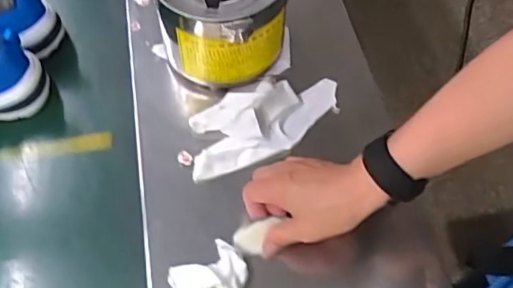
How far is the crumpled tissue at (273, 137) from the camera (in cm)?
54.0
